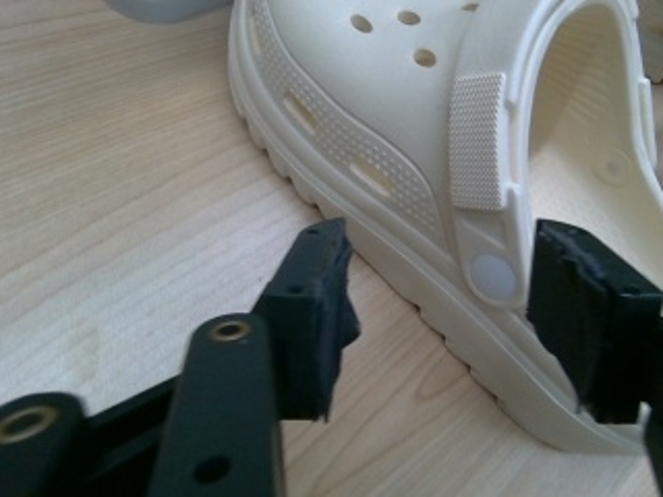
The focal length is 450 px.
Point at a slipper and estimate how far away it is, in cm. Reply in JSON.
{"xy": [448, 117], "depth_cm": 13.4}
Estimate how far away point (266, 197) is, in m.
0.185
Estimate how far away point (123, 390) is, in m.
0.145
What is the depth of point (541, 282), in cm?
9.8
